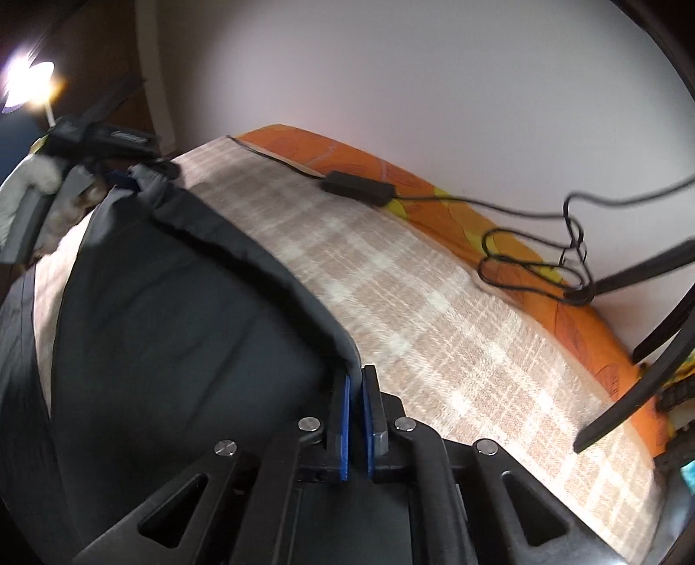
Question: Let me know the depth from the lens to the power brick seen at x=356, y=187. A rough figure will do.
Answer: 21 centimeters

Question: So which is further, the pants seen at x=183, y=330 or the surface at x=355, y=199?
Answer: the surface at x=355, y=199

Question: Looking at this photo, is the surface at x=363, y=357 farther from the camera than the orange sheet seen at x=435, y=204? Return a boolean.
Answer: false

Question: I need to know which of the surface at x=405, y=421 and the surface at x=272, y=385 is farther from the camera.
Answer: the surface at x=272, y=385

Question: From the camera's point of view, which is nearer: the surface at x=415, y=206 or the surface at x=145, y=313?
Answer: the surface at x=145, y=313

